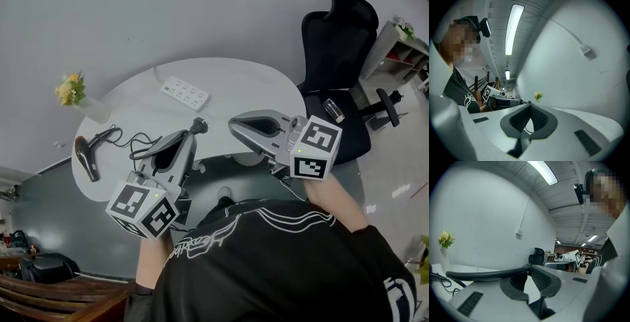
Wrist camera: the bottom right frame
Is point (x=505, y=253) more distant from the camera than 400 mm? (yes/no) yes
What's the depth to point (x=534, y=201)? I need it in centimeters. It's 94.3 cm away.
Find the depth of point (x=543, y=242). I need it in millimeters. Roughly 1316 mm from the viewpoint.
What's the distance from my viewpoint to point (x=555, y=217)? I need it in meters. Point (x=555, y=217) sits about 1.812 m away.
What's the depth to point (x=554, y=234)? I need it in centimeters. The depth is 191.2 cm.
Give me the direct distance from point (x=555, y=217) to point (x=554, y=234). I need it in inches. About 30.2 in.
